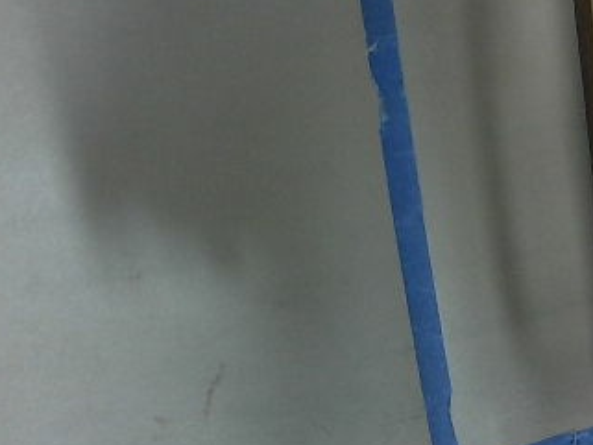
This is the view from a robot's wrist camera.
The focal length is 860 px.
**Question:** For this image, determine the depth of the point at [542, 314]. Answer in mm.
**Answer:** Looks like 282 millimetres.

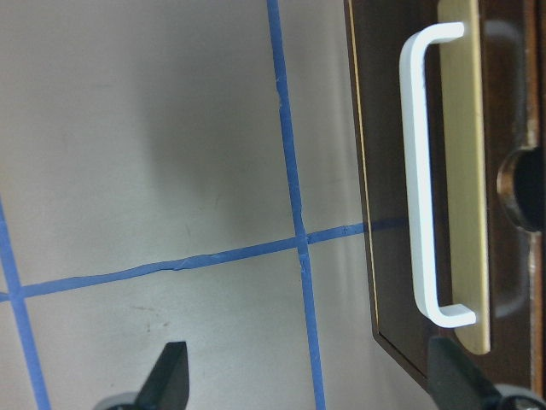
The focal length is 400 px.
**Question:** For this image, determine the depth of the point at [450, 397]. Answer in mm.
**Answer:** Looks like 128 millimetres.

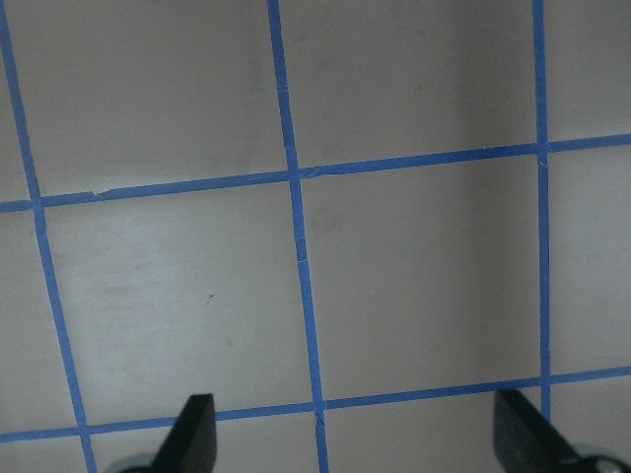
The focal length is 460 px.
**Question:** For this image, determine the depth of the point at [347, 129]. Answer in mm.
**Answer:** Looks like 429 millimetres.

